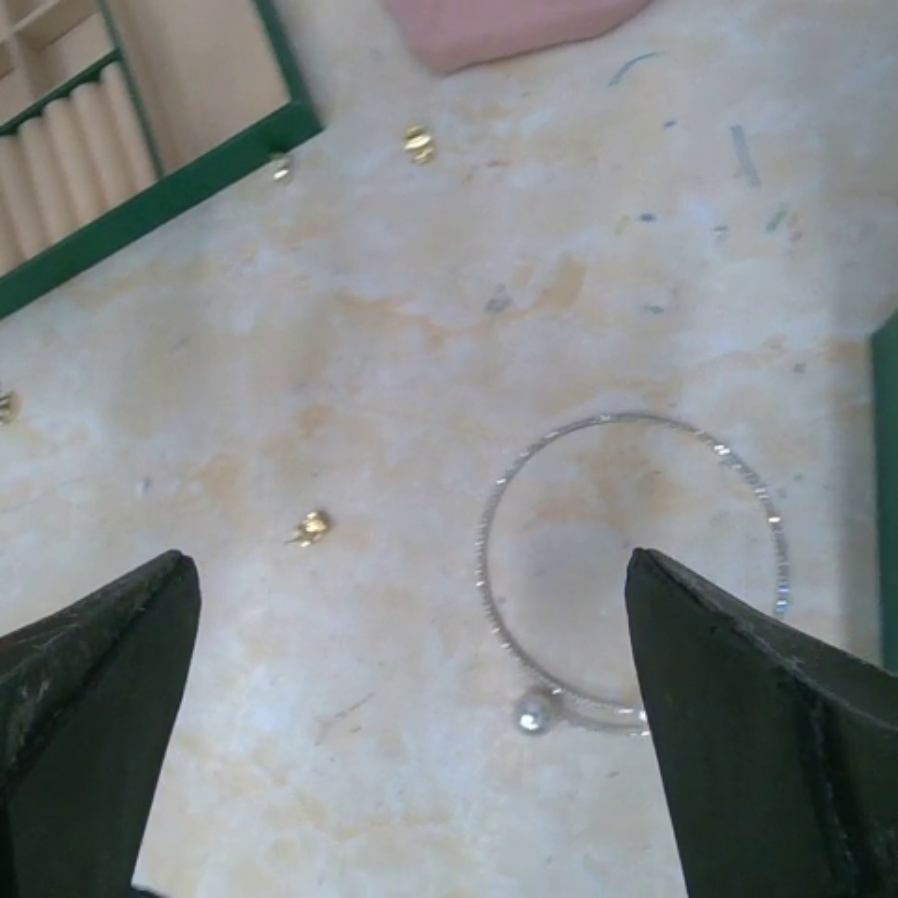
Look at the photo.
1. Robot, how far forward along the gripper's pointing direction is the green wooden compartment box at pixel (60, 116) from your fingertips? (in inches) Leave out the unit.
10.2
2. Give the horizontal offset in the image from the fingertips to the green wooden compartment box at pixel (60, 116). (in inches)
6.2 left
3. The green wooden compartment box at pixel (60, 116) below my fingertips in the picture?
no
